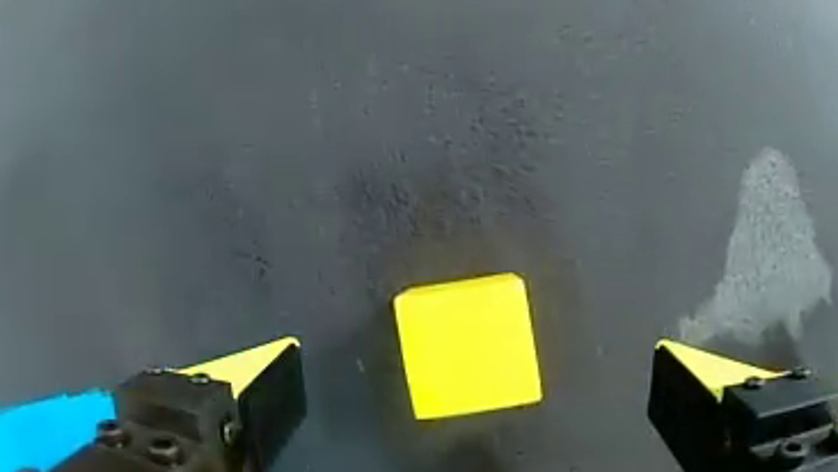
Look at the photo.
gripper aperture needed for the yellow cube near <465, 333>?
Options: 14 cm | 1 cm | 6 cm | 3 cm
3 cm
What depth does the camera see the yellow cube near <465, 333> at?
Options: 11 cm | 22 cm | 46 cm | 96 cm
11 cm
